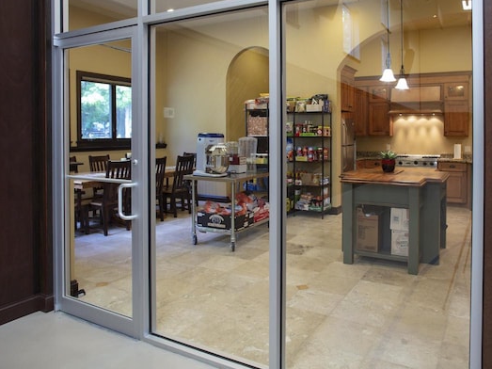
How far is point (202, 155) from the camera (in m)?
3.217
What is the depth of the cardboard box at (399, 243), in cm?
383.6
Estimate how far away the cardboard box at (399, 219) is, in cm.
384.0
